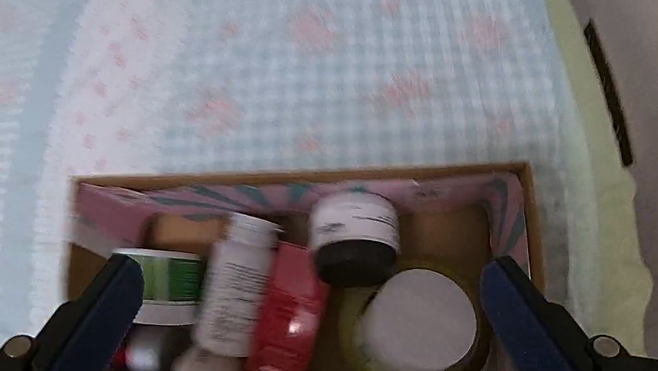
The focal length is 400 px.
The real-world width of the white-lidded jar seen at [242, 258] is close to 42 mm.
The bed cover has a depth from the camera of 371 mm.
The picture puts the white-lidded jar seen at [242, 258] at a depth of 273 mm.
